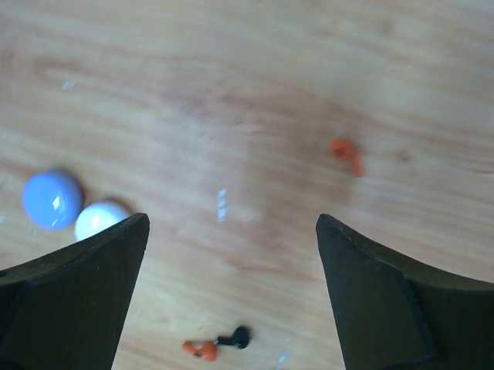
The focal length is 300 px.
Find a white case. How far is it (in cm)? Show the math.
Position in the image: (104, 218)
Endpoints: (74, 228), (121, 205)
Span in pixels = sqrt((121 - 74)**2 + (228 - 205)**2) = 52 px
True span ~ 4.3 cm
Distance = focal length * true span / span in pixels = 300 * 4.3 / 52 = 24.8 cm
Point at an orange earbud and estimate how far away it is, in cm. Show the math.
Position in the image: (347, 154)
Endpoints: (334, 141), (364, 167)
Span in pixels = sqrt((364 - 334)**2 + (167 - 141)**2) = 40 px
True span ~ 2.7 cm
Distance = focal length * true span / span in pixels = 300 * 2.7 / 40 = 20.2 cm
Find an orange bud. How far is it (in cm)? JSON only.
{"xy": [202, 351], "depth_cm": 26.4}
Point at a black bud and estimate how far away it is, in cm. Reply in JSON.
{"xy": [235, 338], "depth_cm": 25.3}
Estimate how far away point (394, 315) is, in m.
0.075
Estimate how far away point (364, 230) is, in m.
0.219
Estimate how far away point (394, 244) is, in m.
0.217
